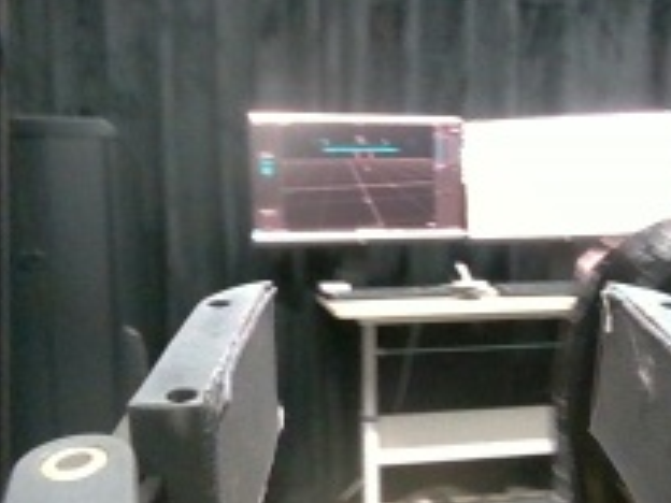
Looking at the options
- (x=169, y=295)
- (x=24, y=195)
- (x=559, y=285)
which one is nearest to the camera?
(x=24, y=195)

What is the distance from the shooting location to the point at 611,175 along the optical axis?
1.970 meters

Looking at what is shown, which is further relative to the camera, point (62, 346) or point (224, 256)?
point (224, 256)

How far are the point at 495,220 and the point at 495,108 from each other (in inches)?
16.09

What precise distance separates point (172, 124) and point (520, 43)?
1.099m

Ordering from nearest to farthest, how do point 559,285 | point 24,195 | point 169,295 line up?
1. point 24,195
2. point 559,285
3. point 169,295

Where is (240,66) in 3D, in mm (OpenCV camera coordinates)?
(-278, -544, 2127)

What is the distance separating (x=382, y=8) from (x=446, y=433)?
1295 millimetres

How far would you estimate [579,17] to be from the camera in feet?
7.344

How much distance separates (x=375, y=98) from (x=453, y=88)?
0.246 meters

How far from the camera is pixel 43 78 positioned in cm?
207.3

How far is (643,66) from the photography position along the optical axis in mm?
2251

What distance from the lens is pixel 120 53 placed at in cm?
209.5

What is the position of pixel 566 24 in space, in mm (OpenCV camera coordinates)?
(731, -717, 2233)

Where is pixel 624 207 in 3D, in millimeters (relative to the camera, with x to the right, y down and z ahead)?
(822, -123, 1967)

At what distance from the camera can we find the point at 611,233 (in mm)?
1977

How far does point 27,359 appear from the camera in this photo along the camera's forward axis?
1394mm

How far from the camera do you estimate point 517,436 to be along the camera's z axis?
6.653 ft

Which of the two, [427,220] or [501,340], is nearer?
[427,220]

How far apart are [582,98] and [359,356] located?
42.67 inches

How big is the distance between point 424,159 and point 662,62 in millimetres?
934

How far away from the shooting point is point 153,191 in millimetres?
2092

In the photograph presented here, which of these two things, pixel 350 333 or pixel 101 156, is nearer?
pixel 101 156
